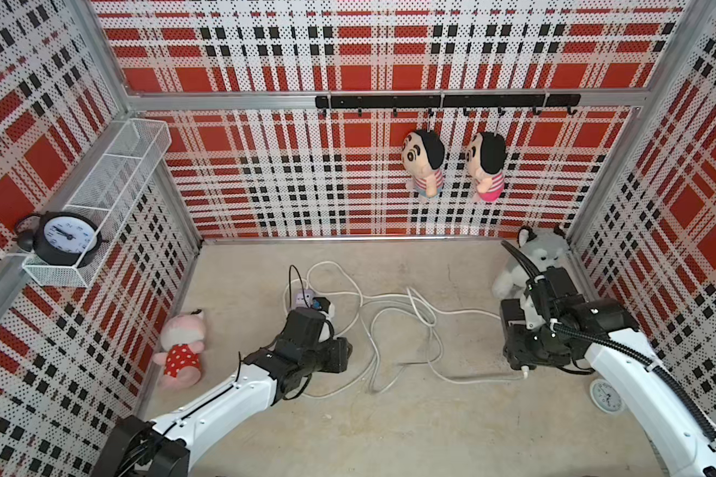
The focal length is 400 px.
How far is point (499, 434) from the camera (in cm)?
88.1
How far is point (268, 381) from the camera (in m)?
0.586
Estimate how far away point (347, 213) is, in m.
1.234
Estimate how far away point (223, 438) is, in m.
0.522
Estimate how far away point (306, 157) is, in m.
1.062
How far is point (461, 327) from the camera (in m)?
1.024
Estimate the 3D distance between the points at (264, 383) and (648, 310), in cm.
91.0
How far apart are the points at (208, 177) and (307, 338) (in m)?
0.659
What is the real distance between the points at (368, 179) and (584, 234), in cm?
68.0
